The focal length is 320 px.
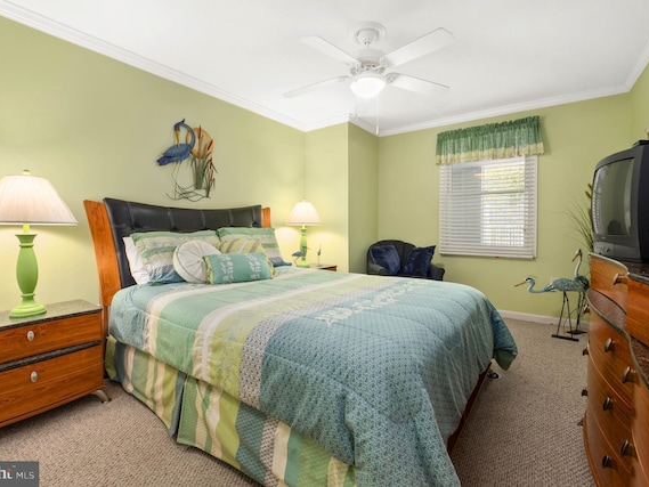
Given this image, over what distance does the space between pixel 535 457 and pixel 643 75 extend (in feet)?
11.1

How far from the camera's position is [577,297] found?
3.63 meters

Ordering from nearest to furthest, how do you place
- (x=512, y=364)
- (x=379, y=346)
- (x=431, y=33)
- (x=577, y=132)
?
1. (x=379, y=346)
2. (x=431, y=33)
3. (x=512, y=364)
4. (x=577, y=132)

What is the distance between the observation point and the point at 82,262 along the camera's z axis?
8.15ft

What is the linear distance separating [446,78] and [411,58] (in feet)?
4.00

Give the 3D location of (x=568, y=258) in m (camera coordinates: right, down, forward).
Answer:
(2.78, 0.17, 3.66)

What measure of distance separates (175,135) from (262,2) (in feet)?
4.85

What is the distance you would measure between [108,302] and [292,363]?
6.65 ft

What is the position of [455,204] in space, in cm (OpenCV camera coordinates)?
(176, -52, 431)

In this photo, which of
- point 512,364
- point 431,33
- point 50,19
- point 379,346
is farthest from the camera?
point 512,364

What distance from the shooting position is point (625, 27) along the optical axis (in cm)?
235

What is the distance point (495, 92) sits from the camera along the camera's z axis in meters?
3.48

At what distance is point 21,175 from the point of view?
79.8 inches

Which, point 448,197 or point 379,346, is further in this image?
point 448,197

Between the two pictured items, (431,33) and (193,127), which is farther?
(193,127)

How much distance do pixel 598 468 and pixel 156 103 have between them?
3824mm

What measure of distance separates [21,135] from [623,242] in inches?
140

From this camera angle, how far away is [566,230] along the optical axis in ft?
12.0

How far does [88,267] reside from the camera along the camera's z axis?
98.9 inches

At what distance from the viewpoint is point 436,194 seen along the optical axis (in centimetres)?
444

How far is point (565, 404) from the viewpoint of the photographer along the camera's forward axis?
211cm

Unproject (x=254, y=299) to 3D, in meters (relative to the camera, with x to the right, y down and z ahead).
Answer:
(-0.41, 0.33, 1.91)

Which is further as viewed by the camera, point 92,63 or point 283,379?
point 92,63
